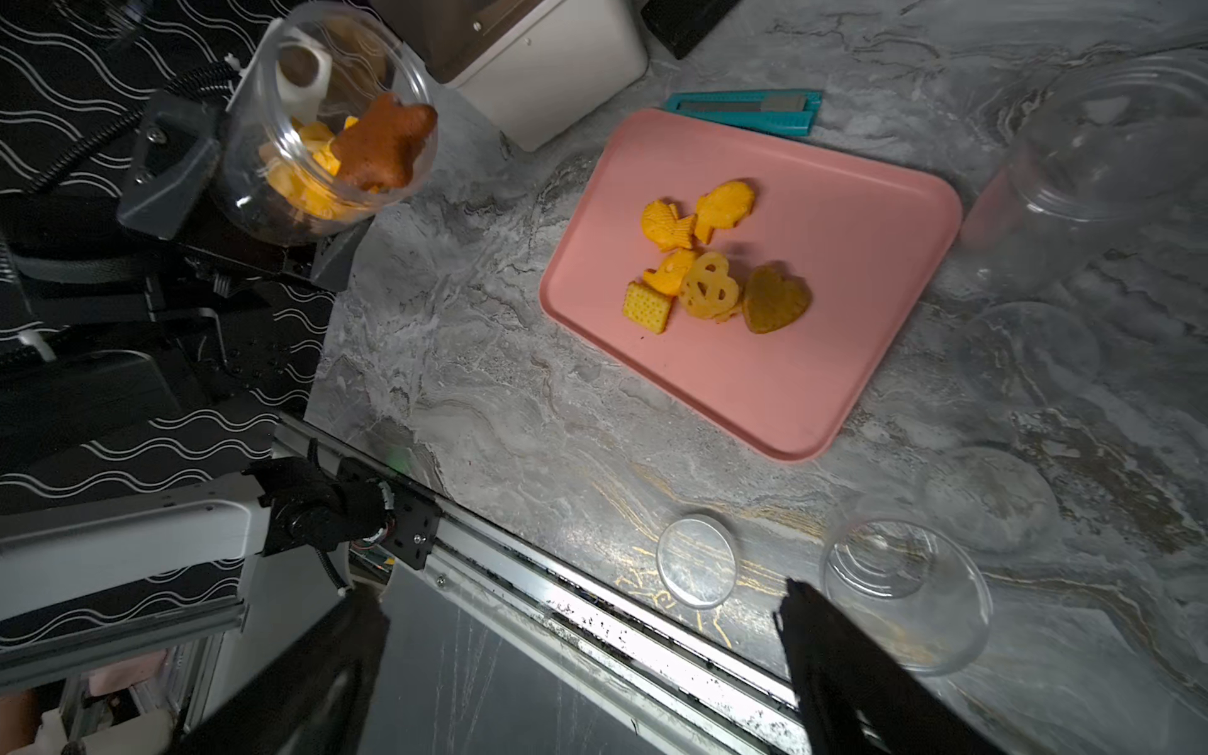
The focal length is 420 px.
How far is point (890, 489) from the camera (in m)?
0.292
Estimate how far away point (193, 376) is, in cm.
30.7
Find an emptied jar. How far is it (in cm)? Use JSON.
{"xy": [329, 58], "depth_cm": 16.5}
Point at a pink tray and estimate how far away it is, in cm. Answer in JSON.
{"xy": [857, 221], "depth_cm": 32.7}
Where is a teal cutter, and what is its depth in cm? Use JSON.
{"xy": [774, 111], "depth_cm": 36.3}
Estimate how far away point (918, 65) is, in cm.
32.6
